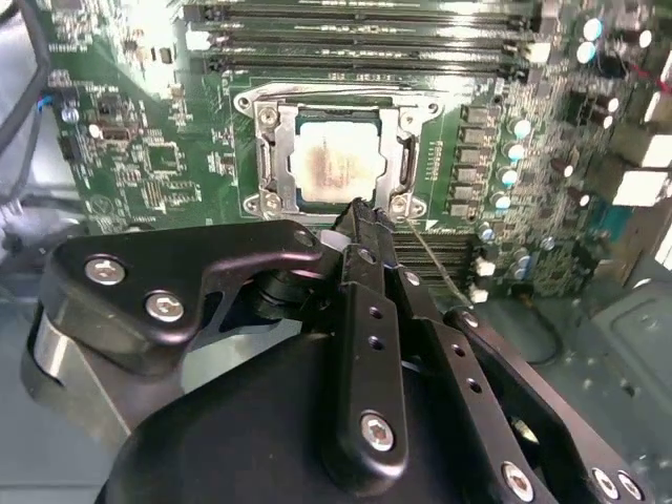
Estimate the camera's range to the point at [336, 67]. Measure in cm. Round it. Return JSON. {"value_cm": 20}
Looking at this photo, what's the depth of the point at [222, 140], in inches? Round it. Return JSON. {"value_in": 8}
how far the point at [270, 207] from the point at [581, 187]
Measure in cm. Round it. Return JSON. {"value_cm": 17}
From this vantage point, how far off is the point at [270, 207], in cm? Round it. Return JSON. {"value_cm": 23}
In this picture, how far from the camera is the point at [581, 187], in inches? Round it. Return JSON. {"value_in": 9}
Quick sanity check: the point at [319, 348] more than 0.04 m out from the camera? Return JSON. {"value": true}
